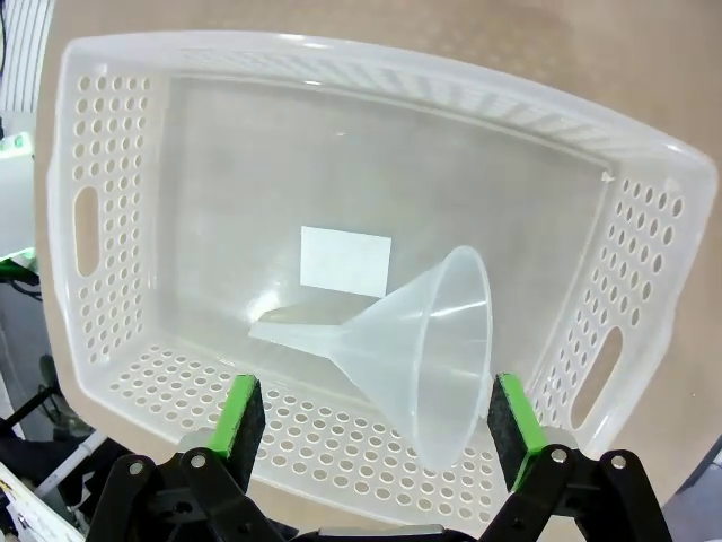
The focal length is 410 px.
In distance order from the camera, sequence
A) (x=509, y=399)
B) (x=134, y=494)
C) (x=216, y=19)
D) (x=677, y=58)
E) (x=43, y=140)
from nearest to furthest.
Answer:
(x=134, y=494)
(x=509, y=399)
(x=677, y=58)
(x=216, y=19)
(x=43, y=140)

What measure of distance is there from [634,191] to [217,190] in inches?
8.88

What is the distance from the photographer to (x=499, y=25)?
16.7 centimetres

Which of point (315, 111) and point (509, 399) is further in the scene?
point (315, 111)

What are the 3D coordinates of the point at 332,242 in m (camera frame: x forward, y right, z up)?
(0.225, -0.017, 0.019)

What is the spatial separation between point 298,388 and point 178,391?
0.264ft

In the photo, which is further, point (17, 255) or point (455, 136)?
point (17, 255)

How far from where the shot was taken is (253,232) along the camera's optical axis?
0.234 m

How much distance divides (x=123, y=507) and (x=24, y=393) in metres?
2.779

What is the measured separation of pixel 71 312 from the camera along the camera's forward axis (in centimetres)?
19.5

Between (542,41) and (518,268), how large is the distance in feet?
0.390

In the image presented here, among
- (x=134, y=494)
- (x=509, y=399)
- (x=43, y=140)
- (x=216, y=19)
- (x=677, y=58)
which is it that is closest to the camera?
(x=134, y=494)

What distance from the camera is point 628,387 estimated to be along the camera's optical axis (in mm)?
142

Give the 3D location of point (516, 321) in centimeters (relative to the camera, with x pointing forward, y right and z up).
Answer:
(21.8, 8.5, -2.5)

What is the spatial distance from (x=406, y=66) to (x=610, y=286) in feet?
0.442

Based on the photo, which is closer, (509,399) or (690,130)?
(509,399)

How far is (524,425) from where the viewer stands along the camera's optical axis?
106 millimetres

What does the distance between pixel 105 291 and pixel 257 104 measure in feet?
0.480

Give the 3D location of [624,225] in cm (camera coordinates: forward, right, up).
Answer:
(16.6, 12.3, 2.4)

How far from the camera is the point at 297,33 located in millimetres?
189

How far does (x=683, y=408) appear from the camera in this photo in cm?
21.2

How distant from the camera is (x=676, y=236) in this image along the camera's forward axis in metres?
0.123

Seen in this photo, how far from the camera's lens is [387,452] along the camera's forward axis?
0.233 metres
